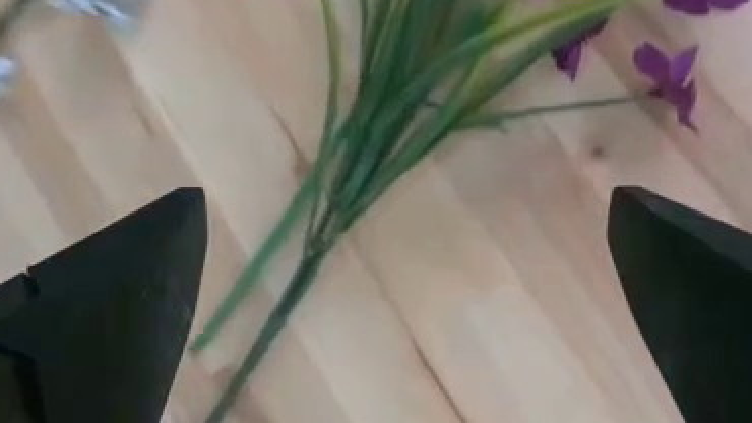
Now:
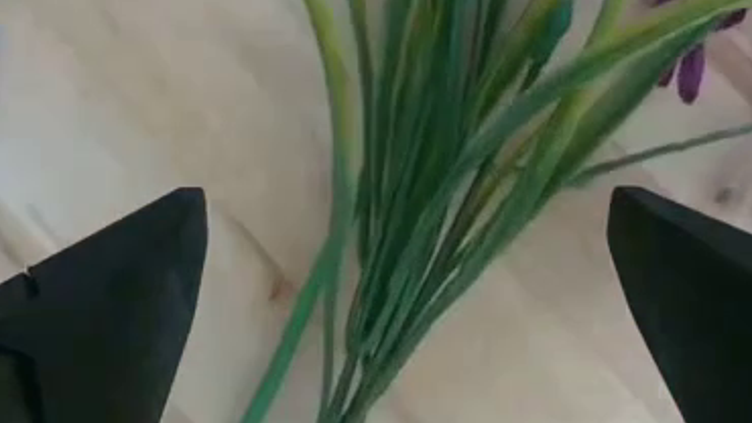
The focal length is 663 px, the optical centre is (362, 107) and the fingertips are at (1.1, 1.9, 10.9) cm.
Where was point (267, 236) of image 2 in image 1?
[298, 134]
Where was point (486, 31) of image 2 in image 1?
[438, 20]
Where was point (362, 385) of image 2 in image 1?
[335, 226]
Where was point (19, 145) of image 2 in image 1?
[159, 56]
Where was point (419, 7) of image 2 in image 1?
out of view
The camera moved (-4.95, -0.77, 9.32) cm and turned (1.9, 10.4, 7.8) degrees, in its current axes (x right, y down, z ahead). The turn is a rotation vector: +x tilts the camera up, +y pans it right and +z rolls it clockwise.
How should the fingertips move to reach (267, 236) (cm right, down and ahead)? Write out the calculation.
Match in image 1: (298, 134)
Lens distortion: small
With the camera's turn undone = (298, 134) rotated by (-1.9, -10.4, -7.8) degrees = (179, 175)
Parallax in x = 179 - 267 = -88 px
Pixels from centre = 179 - 362 = -183 px
Depth = (focal length · move right - pixels from centre · move ahead) / parallax = (663 · (-4.95) - (-183) · 9.32) / (-88) = (-3281.85 - (-1705.56)) / (-88) = -1576.29 / (-88) = 17.9 cm
Right of the camera = (x - centre x) · depth / focal length = (267 - 362) · 17.9 / 663 = -2.6 cm
Down from the camera = (y - centre y) · depth / focal length = (236 - 107) · 17.9 / 663 = 3.5 cm
From the fingertips = (right, down, depth) - fingertips = (-2.6, 3.5, 17.9) - (1.1, 1.9, 10.9) = (-3.7, 1.6, 7.0) cm
Is that point where the fingertips would close? no
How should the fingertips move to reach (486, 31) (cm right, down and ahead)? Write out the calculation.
Match in image 1: (438, 20)
Lens distortion: small
With the camera's turn undone = (438, 20) rotated by (-1.9, -10.4, -7.8) degrees = (307, 41)
Parallax in x = 307 - 486 = -179 px
Pixels from centre = 307 - 362 = -55 px
Depth = (focal length · move right - pixels from centre · move ahead) / parallax = (663 · (-4.95) - (-55) · 9.32) / (-179) = (-3281.85 - (-512.6)) / (-179) = -2769.25 / (-179) = 15.5 cm
Right of the camera = (x - centre x) · depth / focal length = (486 - 362) · 15.5 / 663 = 2.9 cm
Down from the camera = (y - centre y) · depth / focal length = (31 - 107) · 15.5 / 663 = -1.8 cm
From the fingertips = (right, down, depth) - fingertips = (2.9, -1.8, 15.5) - (1.1, 1.9, 10.9) = (1.8, -3.7, 4.6) cm
Is that point where the fingertips would close? no
